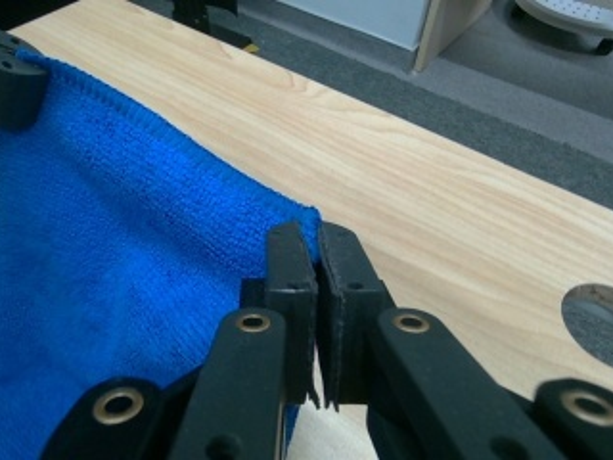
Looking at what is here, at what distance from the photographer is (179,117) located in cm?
32.0

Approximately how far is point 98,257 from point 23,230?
0.031 m

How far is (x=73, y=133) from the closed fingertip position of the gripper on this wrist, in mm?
82

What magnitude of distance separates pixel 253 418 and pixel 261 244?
0.173 ft

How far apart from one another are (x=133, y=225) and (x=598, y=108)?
1.534 meters

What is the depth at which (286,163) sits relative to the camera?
0.293m

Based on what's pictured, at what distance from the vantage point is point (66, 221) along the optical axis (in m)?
0.137

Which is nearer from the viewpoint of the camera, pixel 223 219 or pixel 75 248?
pixel 223 219

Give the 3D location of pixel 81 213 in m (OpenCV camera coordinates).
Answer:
(-0.076, -0.006, 0.135)

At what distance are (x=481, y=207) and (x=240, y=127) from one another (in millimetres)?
179

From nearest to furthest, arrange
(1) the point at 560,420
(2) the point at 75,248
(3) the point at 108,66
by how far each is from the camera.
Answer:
1. (1) the point at 560,420
2. (2) the point at 75,248
3. (3) the point at 108,66

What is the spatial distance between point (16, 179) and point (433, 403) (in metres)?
0.148

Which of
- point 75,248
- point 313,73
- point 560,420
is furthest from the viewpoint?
point 313,73

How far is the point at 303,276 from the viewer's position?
0.251 ft

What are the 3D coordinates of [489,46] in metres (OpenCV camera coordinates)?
(0.637, -0.642, 1.510)

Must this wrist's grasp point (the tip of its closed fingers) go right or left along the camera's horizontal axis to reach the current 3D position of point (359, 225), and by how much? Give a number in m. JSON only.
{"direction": "right", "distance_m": 0.033}

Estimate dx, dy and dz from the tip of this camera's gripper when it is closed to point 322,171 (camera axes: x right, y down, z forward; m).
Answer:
(0.012, -0.047, 0.178)

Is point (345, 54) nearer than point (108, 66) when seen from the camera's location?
No

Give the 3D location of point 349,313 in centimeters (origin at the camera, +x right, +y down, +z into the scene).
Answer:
(0.7, 1.5, 7.3)

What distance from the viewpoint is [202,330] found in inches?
3.85

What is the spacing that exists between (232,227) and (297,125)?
235 millimetres

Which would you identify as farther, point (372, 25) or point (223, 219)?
point (372, 25)

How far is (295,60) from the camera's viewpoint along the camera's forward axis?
1429mm

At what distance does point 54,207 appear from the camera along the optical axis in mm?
136

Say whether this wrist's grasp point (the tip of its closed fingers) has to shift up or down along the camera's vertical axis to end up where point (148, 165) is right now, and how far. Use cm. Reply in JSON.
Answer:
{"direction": "up", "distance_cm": 2.6}

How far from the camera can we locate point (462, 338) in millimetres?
221

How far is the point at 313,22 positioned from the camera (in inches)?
60.14
